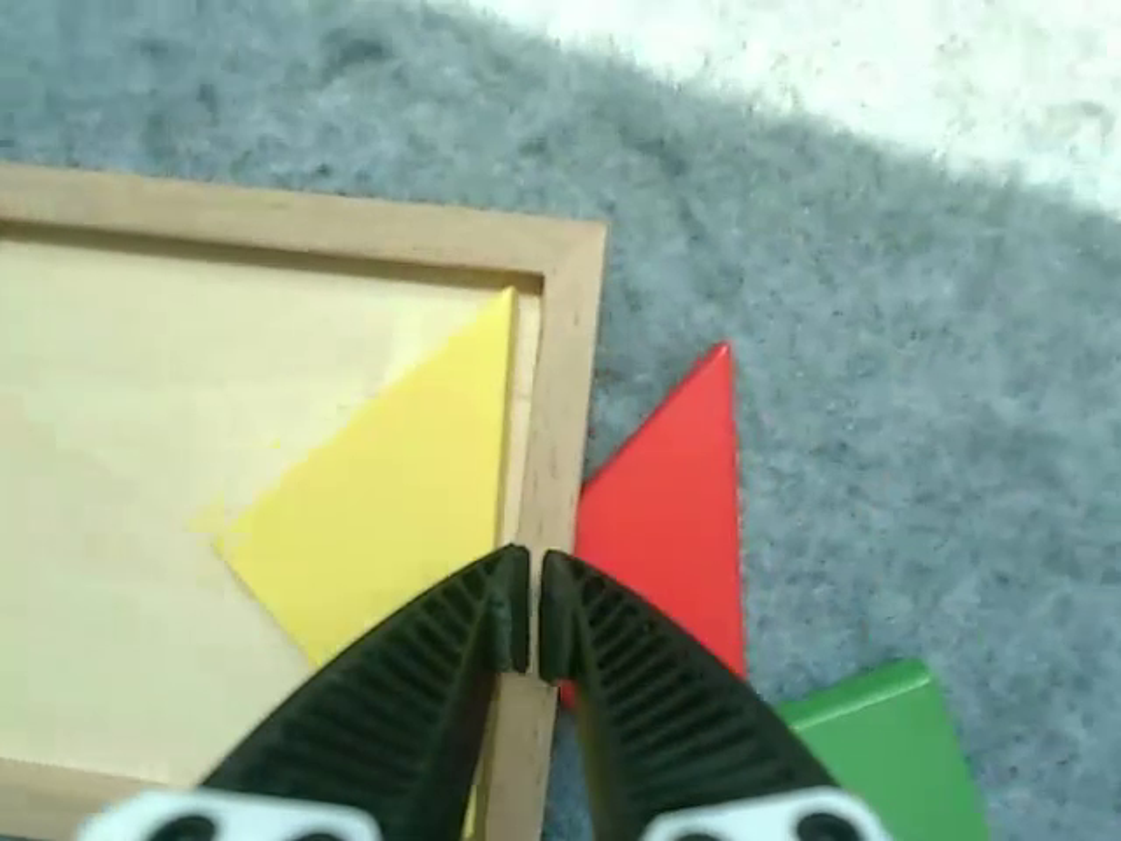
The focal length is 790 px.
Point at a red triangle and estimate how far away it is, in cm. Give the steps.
Pixel: (673, 510)
Edges: (577, 516), (740, 510)
Size in pixels = sqrt((740 - 577)^2 + (516 - 510)^2) = 163 px
Physical size ≈ 2.9 cm
Distance = focal length * physical size / size in pixels = 790 * 2.9 / 163 = 14.1 cm
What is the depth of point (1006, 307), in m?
0.145
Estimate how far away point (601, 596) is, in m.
0.114
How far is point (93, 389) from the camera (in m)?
0.142
